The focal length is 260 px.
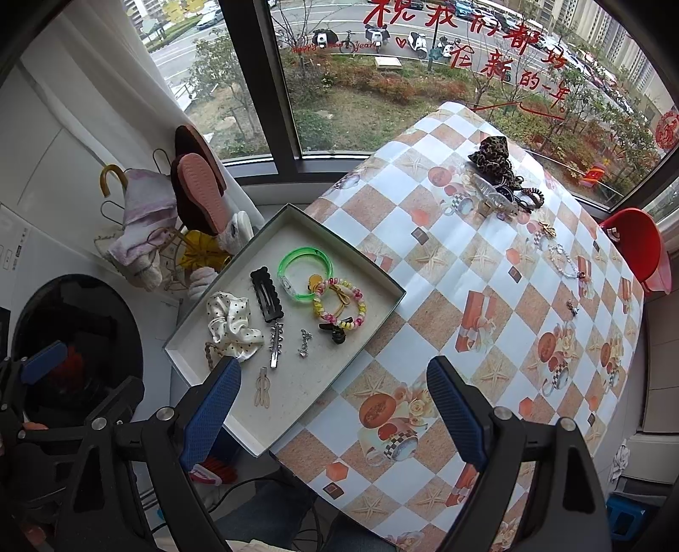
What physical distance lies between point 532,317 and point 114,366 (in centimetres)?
101.8

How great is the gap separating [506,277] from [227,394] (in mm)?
419

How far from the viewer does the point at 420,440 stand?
300 mm

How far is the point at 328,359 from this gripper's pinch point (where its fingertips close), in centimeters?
21.2

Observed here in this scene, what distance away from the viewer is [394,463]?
0.293 m

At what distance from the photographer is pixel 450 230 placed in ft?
1.245

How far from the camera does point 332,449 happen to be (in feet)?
1.000

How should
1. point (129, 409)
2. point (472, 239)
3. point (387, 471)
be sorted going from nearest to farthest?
point (129, 409)
point (387, 471)
point (472, 239)

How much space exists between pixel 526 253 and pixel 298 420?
17.69 inches

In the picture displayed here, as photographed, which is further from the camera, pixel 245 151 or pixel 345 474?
pixel 245 151

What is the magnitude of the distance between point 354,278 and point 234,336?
7.02 inches

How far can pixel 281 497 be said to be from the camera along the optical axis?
39.5cm

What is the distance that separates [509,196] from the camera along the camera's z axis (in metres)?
0.384

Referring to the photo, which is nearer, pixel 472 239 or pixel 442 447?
pixel 442 447

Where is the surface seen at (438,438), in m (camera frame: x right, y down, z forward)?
(0.147, 0.206, 0.298)

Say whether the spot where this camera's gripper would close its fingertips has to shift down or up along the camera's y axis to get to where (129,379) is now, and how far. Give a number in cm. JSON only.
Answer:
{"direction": "down", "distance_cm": 2.0}

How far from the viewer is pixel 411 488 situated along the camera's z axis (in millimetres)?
278

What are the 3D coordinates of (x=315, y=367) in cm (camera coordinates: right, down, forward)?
(-2.2, 10.1, 33.2)

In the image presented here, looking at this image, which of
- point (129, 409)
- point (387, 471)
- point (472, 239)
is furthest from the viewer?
point (472, 239)

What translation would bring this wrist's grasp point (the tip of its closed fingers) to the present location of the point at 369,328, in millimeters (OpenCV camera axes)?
(48, 14, 214)

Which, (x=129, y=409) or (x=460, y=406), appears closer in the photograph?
(x=460, y=406)

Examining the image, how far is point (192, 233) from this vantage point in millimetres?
909

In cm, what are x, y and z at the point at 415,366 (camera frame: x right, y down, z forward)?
(11.1, 10.3, 32.9)

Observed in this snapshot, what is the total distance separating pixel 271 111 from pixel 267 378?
688 millimetres

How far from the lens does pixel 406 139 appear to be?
43.5 centimetres

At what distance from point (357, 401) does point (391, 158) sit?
40.4cm

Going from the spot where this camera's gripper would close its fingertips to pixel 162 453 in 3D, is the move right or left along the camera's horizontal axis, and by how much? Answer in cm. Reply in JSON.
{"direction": "left", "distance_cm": 5.2}
